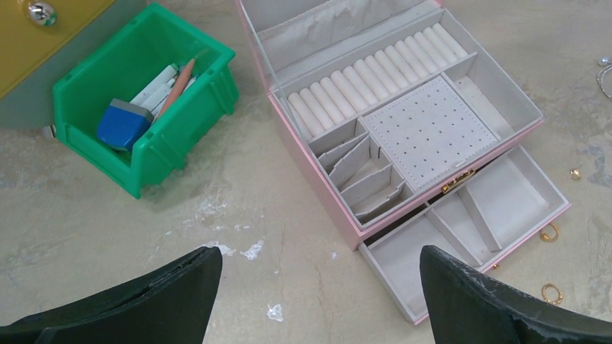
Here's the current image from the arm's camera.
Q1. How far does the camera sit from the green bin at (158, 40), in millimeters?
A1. Approx. 399 mm

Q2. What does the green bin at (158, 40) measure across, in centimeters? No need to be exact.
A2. Approx. 18 cm

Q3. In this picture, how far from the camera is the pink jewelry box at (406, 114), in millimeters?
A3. Approx. 351 mm

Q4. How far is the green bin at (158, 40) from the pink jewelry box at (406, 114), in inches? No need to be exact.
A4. Approx. 12 in

